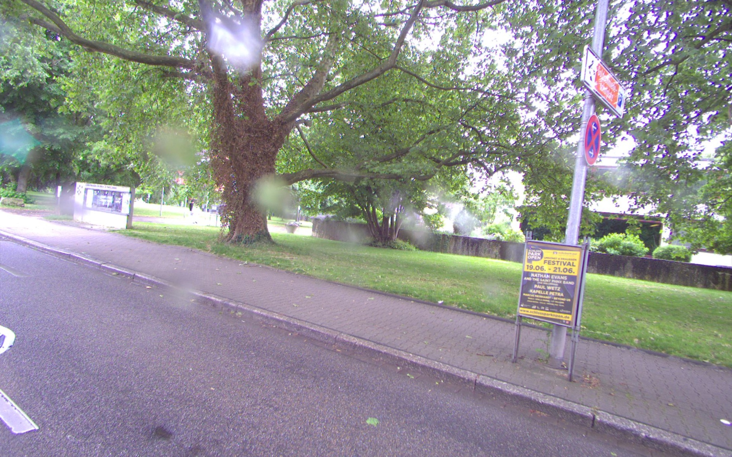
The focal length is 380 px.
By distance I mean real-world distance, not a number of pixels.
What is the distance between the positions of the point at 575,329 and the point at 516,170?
11.0 meters

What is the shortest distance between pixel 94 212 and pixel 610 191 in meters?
21.4

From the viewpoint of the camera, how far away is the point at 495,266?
18281 millimetres

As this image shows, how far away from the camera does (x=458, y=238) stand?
26.0 metres

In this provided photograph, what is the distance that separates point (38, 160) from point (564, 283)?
116ft

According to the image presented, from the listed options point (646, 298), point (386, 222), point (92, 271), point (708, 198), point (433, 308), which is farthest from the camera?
point (386, 222)

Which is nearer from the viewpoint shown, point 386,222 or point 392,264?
point 392,264

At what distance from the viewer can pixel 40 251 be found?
1044 cm

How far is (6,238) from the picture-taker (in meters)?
12.1

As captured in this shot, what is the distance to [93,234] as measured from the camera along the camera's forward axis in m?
14.4

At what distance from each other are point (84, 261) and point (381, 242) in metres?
19.1

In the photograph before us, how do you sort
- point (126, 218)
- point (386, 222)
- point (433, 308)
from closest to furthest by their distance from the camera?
1. point (433, 308)
2. point (126, 218)
3. point (386, 222)

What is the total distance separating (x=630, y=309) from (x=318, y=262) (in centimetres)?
850

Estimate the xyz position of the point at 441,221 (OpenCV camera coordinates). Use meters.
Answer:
(5.39, -1.23, 27.56)

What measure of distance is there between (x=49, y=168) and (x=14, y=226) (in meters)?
16.7

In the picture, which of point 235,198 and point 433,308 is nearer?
point 433,308

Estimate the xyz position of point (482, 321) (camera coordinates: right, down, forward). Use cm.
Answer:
(208, 144, 684)

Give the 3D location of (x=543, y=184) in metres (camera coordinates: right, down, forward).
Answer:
(7.16, -2.14, 15.35)

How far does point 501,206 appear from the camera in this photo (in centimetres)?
3325

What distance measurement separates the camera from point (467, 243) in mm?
25709

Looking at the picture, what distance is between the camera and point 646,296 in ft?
41.5

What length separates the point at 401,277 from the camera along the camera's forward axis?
10.0 m

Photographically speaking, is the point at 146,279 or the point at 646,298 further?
the point at 646,298
